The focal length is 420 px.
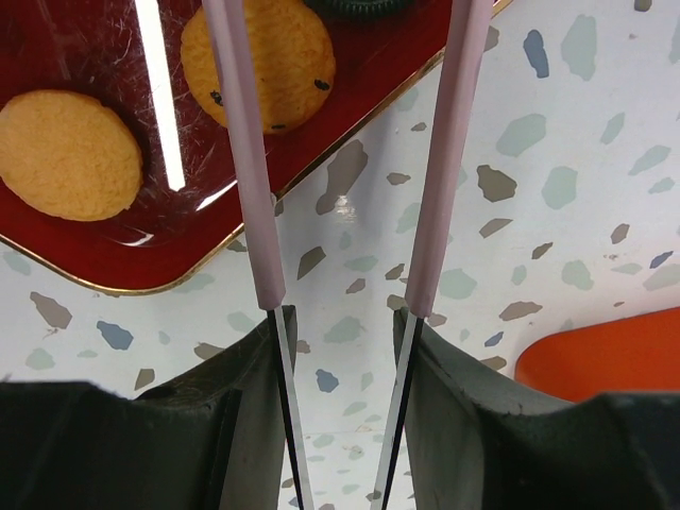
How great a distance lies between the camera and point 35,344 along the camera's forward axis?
0.598 ft

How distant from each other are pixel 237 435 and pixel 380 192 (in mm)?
109

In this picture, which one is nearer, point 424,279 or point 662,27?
point 424,279

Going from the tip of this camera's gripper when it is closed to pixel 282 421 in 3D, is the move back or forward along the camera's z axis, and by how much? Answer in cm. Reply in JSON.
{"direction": "back", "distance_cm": 3.5}

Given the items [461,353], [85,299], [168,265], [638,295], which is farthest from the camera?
[638,295]

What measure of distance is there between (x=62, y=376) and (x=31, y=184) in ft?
0.359

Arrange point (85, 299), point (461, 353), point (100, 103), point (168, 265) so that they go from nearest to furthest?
1. point (461, 353)
2. point (100, 103)
3. point (168, 265)
4. point (85, 299)

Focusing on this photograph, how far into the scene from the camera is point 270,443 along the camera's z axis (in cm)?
9.6

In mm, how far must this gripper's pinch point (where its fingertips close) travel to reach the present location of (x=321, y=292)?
36

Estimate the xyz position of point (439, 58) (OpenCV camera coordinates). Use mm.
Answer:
(24, -55, 112)

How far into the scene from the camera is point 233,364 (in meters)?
0.088

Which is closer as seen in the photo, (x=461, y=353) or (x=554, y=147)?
(x=461, y=353)

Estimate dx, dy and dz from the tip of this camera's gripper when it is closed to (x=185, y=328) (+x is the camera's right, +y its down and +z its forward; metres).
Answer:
(-0.072, 0.012, 0.037)

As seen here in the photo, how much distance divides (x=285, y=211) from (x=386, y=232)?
4.1 cm

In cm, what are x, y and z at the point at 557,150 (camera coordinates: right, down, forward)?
(7.8, -4.2, 15.5)

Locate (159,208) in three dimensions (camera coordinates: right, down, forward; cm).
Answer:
(-6.7, -1.9, 14.7)

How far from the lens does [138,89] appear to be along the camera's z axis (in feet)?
0.409

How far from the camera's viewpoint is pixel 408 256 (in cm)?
17.7

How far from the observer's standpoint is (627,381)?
189 mm

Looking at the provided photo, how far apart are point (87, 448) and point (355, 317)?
0.161 metres

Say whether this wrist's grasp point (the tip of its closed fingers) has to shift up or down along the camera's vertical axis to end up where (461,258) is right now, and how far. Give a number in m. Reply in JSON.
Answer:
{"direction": "up", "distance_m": 0.019}

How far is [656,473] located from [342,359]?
186 millimetres

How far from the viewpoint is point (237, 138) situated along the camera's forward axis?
0.289ft

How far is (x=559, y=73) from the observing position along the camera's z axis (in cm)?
13.9

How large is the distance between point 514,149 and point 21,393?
0.157 m

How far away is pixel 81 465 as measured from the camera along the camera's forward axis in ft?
0.113

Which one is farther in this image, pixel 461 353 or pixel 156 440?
pixel 461 353
